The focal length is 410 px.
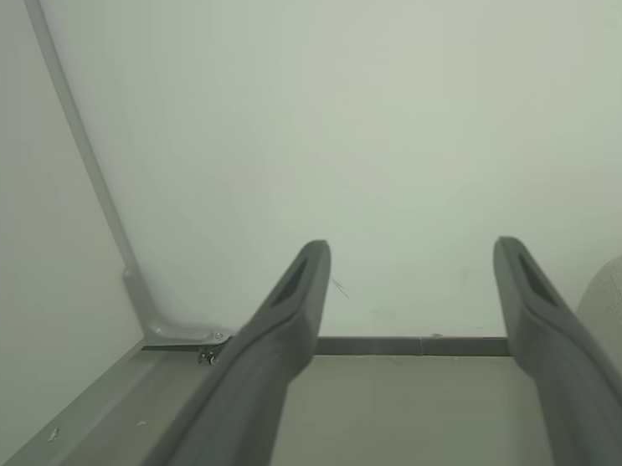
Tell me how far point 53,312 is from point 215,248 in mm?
314

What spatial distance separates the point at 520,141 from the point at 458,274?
0.911ft

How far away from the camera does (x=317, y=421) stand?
0.792 meters

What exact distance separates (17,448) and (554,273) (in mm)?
1004

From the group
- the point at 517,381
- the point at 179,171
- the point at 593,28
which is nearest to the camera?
the point at 593,28

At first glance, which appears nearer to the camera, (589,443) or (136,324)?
(589,443)

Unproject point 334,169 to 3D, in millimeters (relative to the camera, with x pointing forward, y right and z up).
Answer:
(786, 45, 118)

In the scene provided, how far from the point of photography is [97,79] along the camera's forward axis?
89.8 cm

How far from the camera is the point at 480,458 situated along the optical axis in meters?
0.623

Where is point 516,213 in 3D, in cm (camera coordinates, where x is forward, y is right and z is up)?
(69.1, 36.4, 3.4)

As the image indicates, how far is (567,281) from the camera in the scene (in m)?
0.704

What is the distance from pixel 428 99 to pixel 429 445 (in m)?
0.581

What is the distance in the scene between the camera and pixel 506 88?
24.33 inches

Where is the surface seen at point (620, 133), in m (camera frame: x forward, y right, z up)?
(0.577, 0.482, 0.158)

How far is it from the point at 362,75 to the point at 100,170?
24.32 inches

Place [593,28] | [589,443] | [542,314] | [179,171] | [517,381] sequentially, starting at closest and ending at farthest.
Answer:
[589,443]
[542,314]
[593,28]
[517,381]
[179,171]

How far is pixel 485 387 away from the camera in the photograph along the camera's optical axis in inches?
29.44

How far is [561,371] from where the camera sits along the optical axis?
0.222 feet

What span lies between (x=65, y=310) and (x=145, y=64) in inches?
19.74

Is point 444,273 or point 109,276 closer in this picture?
point 444,273

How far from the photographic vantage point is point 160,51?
822 mm

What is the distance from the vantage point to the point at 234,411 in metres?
0.070

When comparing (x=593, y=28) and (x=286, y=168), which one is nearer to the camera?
(x=593, y=28)
